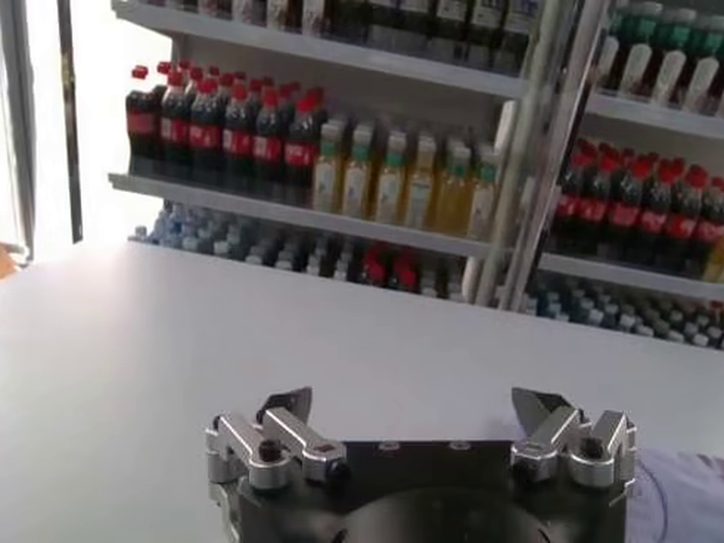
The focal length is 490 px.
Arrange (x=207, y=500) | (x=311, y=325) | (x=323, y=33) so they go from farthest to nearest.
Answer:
(x=323, y=33)
(x=311, y=325)
(x=207, y=500)

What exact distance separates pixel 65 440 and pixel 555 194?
0.912 m

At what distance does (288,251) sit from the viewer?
129.5cm

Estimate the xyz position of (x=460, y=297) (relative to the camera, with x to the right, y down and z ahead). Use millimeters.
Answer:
(244, 63, 1180)

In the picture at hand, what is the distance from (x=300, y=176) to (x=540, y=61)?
58.3cm

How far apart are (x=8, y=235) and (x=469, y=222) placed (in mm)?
1888

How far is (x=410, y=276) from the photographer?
1.183 m

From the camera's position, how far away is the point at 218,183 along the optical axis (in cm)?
114.6

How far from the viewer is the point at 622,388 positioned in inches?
19.46

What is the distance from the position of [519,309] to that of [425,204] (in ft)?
1.046

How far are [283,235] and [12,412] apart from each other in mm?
1072

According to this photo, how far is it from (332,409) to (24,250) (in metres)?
2.109

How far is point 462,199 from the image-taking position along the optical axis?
44.12 inches

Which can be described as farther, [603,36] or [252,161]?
[252,161]

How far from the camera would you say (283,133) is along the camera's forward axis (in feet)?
3.603

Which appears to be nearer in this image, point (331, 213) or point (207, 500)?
point (207, 500)

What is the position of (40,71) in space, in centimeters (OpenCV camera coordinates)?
(-111.5, -69.3, 173.7)

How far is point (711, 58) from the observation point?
998mm

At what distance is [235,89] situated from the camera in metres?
1.088

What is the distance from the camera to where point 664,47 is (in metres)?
1.015

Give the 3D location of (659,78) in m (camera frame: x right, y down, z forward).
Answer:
(0.654, -0.422, 1.022)

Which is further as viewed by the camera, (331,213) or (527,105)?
(331,213)

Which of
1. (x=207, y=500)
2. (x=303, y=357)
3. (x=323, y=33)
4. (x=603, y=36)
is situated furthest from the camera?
(x=323, y=33)
